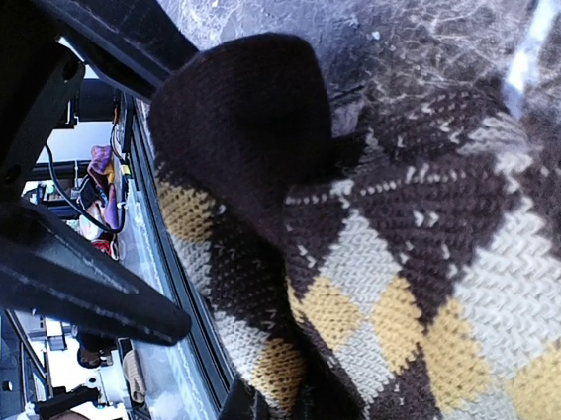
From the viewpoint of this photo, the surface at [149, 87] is 9cm away.
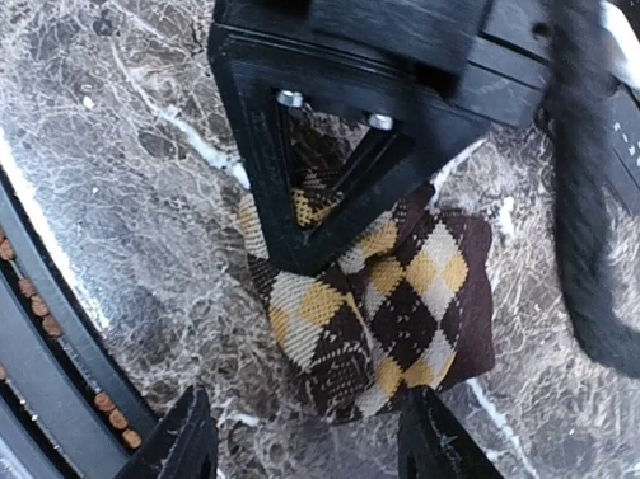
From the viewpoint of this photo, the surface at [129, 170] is 15cm away.
